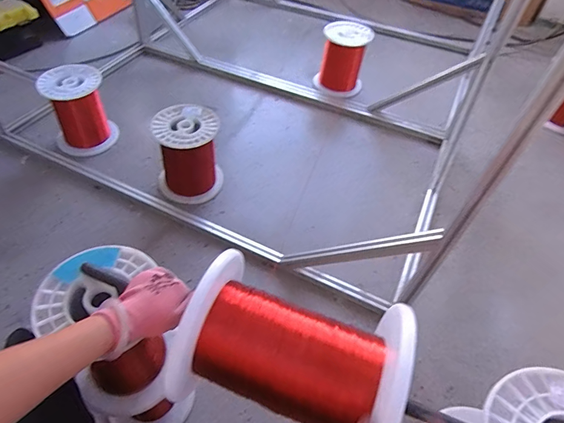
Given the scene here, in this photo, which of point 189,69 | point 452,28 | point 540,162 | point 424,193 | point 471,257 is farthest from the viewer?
point 452,28

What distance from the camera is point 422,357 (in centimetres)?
96.4

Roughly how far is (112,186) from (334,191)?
0.731 m

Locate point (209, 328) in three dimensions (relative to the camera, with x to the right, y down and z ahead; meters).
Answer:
(-0.084, 0.135, 0.444)

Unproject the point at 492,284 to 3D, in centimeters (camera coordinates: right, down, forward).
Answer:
(58.5, 20.5, 114.1)

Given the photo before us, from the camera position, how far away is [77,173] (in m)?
1.260

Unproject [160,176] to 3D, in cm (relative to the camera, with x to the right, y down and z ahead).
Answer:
(-40.3, -11.5, 125.0)

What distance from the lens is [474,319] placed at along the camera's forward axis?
1.070 metres

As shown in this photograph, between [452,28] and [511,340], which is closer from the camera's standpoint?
[511,340]

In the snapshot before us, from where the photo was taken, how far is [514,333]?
3.461 feet

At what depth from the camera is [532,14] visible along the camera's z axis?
83.93 inches

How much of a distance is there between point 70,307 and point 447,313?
0.922 meters

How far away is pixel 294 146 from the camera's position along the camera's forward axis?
148.3 centimetres

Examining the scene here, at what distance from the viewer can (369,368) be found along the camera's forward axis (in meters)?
0.431

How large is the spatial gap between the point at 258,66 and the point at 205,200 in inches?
35.77

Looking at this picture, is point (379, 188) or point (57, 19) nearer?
point (379, 188)

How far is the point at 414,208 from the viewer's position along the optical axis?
127.6 cm

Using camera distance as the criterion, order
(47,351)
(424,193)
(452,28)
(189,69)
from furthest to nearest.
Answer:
(452,28) → (189,69) → (424,193) → (47,351)

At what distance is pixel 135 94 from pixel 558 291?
5.244 ft

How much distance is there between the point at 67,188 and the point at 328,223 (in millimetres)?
852

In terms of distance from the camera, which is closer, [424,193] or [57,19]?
[424,193]

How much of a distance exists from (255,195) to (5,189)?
84.9cm

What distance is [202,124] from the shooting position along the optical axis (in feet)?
3.663
